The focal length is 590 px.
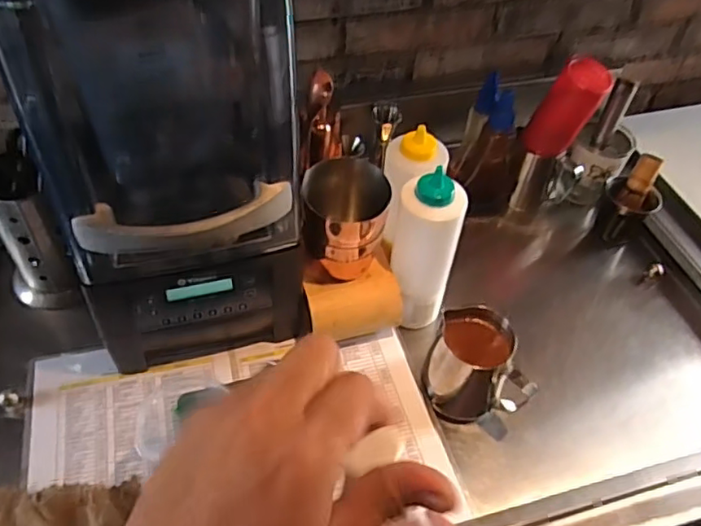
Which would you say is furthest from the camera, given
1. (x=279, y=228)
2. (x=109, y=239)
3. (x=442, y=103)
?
(x=442, y=103)

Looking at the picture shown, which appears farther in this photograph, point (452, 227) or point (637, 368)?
point (637, 368)

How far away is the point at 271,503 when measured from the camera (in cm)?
21.6

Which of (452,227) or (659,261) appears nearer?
(452,227)

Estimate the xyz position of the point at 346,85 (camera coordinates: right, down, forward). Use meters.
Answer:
(-0.006, -0.260, 0.870)

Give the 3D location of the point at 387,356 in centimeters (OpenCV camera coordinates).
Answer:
(4.4, 10.9, 69.5)

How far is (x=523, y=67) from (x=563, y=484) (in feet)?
2.056

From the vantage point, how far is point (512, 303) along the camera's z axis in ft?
2.654

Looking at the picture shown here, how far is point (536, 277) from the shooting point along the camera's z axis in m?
0.851

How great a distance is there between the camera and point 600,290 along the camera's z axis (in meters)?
0.815

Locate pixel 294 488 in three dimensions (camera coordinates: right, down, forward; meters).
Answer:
(-0.021, 0.083, 0.218)

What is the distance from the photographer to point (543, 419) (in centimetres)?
68.2

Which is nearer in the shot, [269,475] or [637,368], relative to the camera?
[269,475]

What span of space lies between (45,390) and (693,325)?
80.2 cm

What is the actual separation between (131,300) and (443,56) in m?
0.585

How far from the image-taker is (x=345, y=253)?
0.638 meters

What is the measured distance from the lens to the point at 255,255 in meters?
0.583

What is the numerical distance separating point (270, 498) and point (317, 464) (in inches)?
0.82

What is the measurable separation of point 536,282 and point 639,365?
0.169 metres

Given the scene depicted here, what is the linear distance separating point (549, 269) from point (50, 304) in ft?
2.205

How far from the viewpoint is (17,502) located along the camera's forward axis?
21.29 inches

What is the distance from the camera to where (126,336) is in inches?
23.76

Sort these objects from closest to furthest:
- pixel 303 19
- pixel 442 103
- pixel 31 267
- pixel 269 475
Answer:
pixel 269 475 → pixel 31 267 → pixel 303 19 → pixel 442 103
